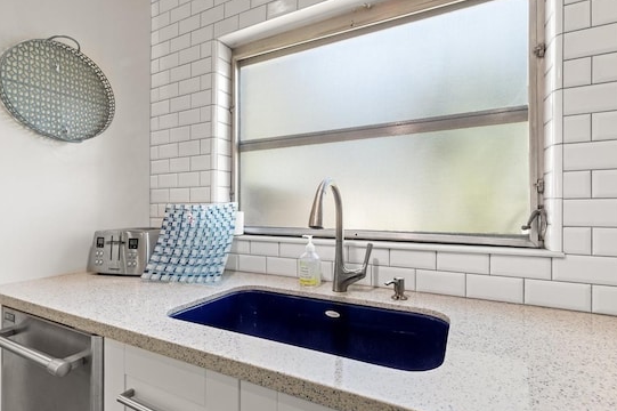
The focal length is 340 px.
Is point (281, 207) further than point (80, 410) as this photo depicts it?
Yes

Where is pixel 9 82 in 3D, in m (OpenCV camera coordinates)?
(-1.04, -0.43, 1.23)

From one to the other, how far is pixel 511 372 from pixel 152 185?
1.70 metres

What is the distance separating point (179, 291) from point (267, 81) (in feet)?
3.27

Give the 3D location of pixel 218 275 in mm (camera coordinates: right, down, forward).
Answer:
(-332, 261, 1272)

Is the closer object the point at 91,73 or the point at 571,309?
the point at 571,309

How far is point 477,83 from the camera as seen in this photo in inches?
43.8

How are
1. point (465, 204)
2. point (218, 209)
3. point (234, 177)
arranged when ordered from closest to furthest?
point (465, 204)
point (218, 209)
point (234, 177)

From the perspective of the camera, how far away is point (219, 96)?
157 centimetres

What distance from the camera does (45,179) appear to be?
1.35 metres

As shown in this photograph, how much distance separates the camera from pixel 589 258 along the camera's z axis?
2.80ft

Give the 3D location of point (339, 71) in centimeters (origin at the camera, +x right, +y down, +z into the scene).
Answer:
(13, -55, 140)

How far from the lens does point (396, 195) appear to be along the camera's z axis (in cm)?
125

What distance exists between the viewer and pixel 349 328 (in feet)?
3.32

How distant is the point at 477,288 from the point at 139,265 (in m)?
1.22

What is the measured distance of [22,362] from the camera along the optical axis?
107 centimetres

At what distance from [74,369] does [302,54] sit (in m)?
1.36

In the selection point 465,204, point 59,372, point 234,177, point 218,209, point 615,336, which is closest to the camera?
point 615,336

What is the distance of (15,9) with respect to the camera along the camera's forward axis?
4.20 ft

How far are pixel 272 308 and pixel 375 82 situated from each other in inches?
36.4

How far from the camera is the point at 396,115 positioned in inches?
49.5

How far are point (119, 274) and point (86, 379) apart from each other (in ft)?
1.83

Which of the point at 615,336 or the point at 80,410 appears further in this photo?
the point at 80,410
